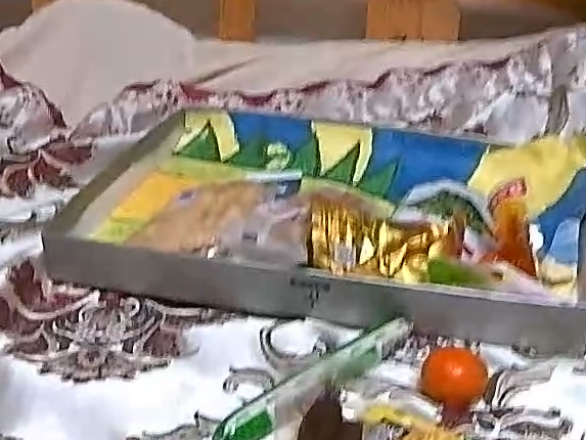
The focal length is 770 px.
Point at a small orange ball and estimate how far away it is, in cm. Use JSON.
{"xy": [450, 378], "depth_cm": 37.6}
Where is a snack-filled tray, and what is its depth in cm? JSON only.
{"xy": [472, 238], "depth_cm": 48.2}
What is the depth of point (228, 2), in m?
0.913
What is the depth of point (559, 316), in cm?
43.1
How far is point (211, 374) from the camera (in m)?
0.412
